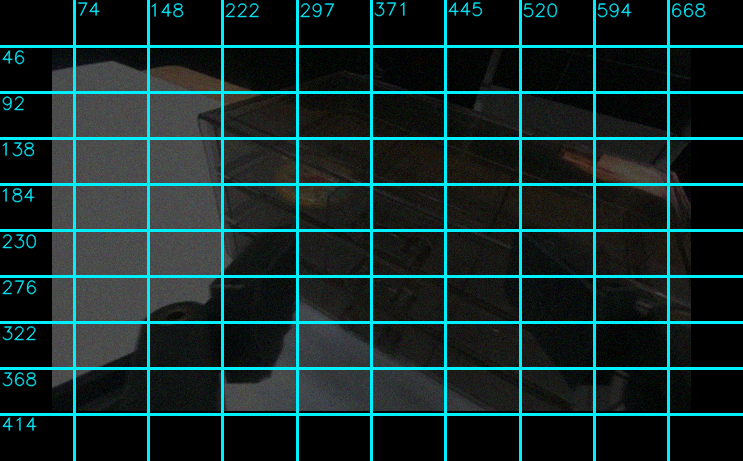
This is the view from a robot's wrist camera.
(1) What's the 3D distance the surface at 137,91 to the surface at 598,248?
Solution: Around 21.0 inches, point to point.
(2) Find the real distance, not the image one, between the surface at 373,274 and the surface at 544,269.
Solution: Best guess: 3.7 inches.
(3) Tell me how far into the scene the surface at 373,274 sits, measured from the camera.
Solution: 6.4 inches.
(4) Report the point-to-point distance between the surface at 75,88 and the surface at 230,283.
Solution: Somewhere around 20.4 inches.
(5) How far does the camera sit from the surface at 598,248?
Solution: Around 8.3 inches.
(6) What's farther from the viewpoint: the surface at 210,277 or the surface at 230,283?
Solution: The surface at 210,277 sits farther back.
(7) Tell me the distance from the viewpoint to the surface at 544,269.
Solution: Around 3.2 inches.
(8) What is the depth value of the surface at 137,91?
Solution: Looks like 16.6 inches.
